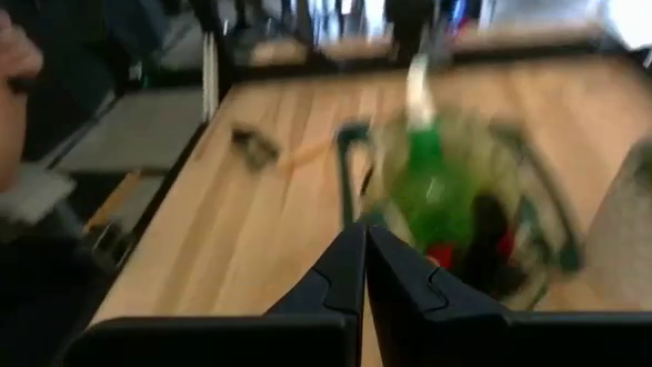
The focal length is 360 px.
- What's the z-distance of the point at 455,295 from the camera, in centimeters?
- Roughly 6.4 cm from the viewpoint.
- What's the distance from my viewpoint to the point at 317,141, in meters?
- Roughly 0.560 m.
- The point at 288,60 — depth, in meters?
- 0.752 m, roughly.
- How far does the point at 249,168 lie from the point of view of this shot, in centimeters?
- That's 55.3 cm.
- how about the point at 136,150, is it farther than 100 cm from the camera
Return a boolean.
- true
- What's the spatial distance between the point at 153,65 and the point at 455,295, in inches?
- About 35.8 in, straight-line.
